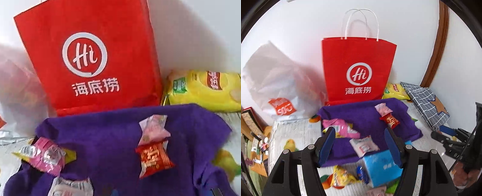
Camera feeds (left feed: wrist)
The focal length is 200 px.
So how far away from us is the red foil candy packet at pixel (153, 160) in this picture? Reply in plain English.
275 millimetres or so.

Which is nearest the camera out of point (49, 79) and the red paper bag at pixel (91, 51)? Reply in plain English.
The red paper bag at pixel (91, 51).

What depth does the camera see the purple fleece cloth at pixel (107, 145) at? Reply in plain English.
Roughly 357 millimetres.

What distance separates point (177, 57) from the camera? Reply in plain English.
Somewhere near 432 millimetres.

